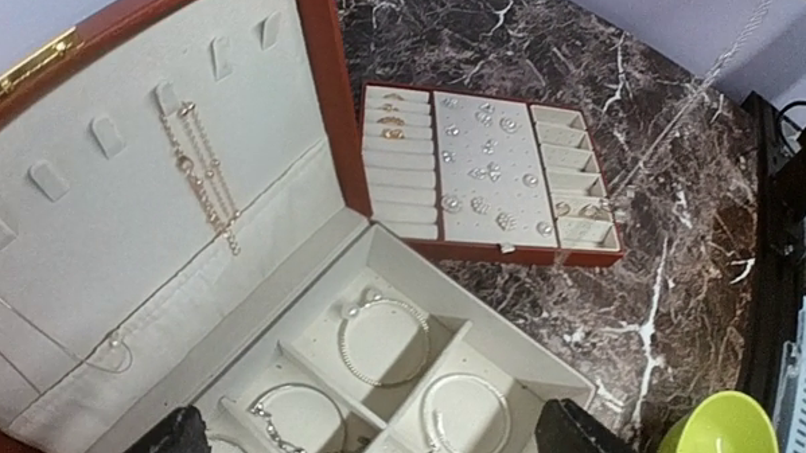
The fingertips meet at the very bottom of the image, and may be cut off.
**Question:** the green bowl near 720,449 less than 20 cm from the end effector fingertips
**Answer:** nope

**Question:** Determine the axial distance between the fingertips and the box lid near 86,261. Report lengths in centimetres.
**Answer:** about 6.7 cm

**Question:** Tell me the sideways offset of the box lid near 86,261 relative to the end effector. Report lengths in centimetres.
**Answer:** left by 10.9 cm

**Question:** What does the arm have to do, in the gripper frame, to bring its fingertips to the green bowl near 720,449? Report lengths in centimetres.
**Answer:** right by 26.8 cm, down by 19.1 cm, forward by 7.6 cm

